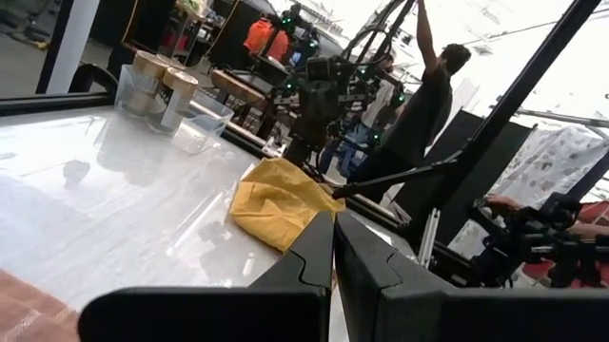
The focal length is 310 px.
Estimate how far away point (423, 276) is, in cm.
6.2
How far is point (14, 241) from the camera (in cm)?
25.3
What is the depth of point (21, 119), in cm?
39.9
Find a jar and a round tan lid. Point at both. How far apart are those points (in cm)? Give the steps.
Jar: pixel (178, 85), depth ≈ 54.6 cm
Round tan lid: pixel (150, 66), depth ≈ 54.1 cm
Gap in the image plane ≈ 5.8 cm
Depth gap = 54.6 - 54.1 = 0.5 cm
Distance = sqrt(gap in the image plane^2 + depth gap^2) = sqrt(5.8^2 + 0.5^2) = 5.8 cm
